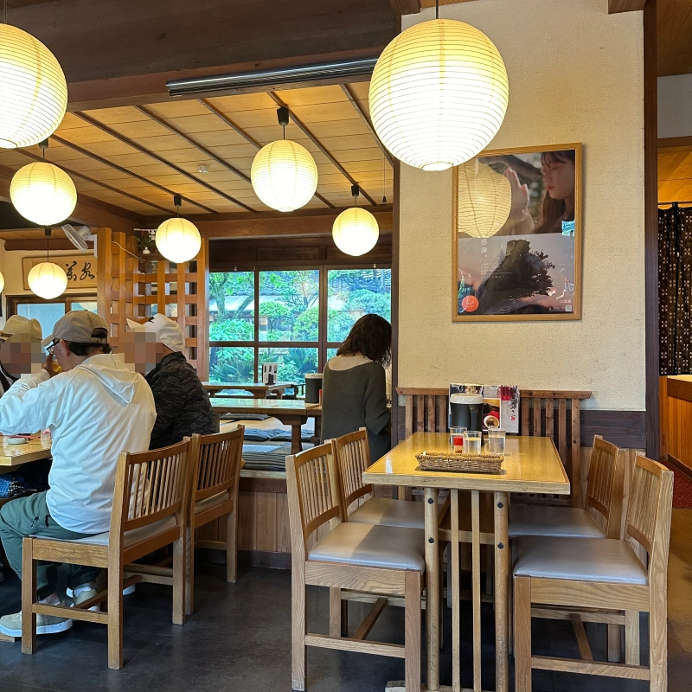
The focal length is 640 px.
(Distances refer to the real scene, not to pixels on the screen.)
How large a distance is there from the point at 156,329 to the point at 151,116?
195 centimetres

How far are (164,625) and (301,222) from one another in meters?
5.47

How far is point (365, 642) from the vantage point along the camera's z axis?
2.20 m

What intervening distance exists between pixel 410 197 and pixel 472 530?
6.04 ft

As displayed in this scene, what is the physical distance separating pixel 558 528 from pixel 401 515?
0.63 m

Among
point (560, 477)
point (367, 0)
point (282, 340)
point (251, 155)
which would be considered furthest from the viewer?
point (282, 340)

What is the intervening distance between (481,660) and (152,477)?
146 centimetres

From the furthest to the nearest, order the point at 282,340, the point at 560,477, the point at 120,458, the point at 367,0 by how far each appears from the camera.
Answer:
the point at 282,340
the point at 367,0
the point at 120,458
the point at 560,477

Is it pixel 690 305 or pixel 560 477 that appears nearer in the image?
pixel 560 477

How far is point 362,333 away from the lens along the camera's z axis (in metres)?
3.56

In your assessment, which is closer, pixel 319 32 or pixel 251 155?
pixel 319 32

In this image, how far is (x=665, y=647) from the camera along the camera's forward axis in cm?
196

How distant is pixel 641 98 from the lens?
3055mm

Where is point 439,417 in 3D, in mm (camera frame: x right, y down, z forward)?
(476, 362, 3230)

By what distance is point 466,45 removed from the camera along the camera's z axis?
2176mm

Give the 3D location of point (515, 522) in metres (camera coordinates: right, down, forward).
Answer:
(0.70, 0.72, 2.61)

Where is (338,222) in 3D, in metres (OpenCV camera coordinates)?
(-0.06, -1.06, 5.48)

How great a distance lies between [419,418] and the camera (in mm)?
3256

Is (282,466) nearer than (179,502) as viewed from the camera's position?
No

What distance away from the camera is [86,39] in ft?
13.0

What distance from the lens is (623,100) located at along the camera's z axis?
3.07m

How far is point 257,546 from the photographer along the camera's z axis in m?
3.67

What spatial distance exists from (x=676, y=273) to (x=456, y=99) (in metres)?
4.47
